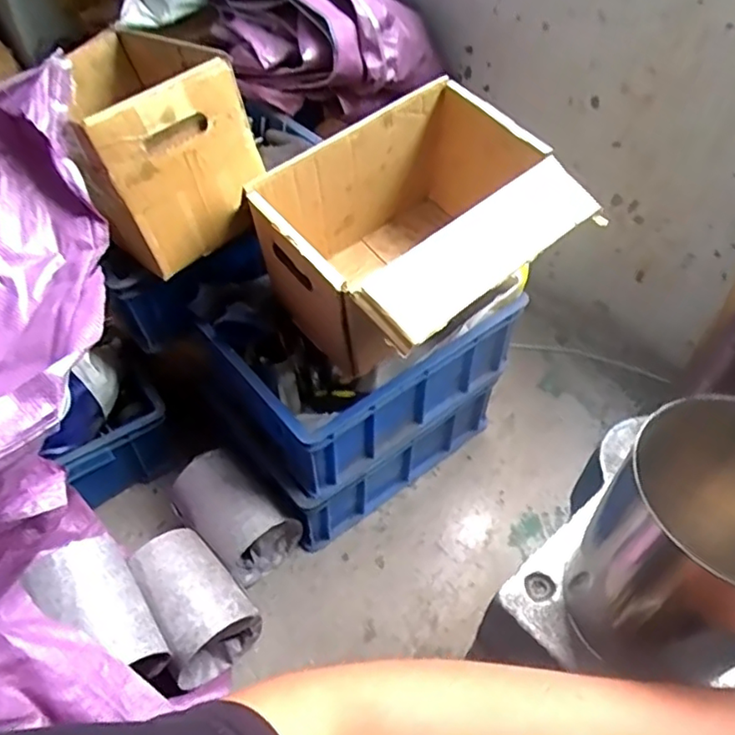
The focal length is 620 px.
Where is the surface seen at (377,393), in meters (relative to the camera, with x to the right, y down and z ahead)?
(0.013, 0.033, 0.771)

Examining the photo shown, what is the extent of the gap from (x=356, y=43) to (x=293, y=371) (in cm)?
52.0

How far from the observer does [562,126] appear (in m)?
1.121

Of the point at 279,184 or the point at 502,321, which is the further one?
the point at 502,321

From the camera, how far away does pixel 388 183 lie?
2.851 ft

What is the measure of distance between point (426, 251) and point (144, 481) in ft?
2.065

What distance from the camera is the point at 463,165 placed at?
91.6 cm

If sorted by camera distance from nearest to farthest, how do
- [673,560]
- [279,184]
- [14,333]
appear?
[673,560], [14,333], [279,184]

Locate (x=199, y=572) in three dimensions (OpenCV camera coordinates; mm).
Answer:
(-219, 267, 802)

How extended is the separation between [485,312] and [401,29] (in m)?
0.522

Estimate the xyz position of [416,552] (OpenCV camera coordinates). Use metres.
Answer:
(0.075, 0.284, 0.946)

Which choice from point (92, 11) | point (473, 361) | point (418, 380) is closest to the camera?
point (418, 380)

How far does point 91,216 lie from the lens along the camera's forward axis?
0.706 metres

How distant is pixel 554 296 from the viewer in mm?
1323

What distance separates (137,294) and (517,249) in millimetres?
492

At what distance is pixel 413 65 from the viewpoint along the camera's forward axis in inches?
41.76

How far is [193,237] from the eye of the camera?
782mm

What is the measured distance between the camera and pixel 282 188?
0.755 m

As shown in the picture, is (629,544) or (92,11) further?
(92,11)

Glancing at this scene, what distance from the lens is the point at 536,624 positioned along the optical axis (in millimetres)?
438

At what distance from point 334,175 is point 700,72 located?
1.903ft

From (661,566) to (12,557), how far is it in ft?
1.823

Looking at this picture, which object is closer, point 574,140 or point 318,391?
point 318,391
